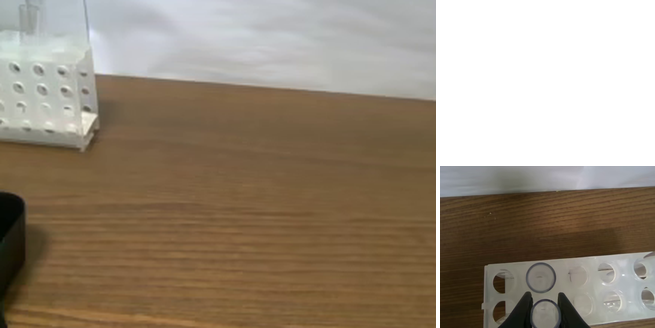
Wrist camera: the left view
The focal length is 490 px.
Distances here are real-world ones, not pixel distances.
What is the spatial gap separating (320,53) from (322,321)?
38.5 cm

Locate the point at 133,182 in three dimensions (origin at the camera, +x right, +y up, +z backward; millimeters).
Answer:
(-74, -17, -437)

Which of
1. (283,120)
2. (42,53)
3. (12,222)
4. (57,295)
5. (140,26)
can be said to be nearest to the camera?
(57,295)

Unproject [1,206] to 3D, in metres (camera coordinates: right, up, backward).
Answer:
(-0.147, -0.029, -0.337)

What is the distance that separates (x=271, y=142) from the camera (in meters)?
0.508

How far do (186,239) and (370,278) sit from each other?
139mm

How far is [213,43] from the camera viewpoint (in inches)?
24.09

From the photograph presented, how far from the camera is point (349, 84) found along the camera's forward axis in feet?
2.039

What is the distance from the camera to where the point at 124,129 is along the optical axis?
52.0cm

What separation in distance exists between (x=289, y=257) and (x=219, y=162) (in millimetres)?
140

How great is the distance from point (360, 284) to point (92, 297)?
18.4 cm

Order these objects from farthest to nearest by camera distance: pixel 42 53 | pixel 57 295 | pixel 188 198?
1. pixel 42 53
2. pixel 188 198
3. pixel 57 295

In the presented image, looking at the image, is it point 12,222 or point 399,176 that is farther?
point 399,176

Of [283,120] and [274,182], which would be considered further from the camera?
[283,120]

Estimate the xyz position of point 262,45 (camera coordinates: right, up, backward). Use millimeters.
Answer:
(56, 147, -607)

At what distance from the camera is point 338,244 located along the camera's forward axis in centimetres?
37.4

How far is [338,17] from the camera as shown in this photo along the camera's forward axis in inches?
22.86

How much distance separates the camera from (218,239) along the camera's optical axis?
0.376 m

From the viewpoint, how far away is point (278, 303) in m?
0.322

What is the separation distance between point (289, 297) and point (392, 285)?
0.077 m

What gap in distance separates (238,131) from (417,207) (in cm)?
19.9

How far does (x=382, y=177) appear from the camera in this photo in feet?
1.503

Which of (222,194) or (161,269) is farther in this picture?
(222,194)
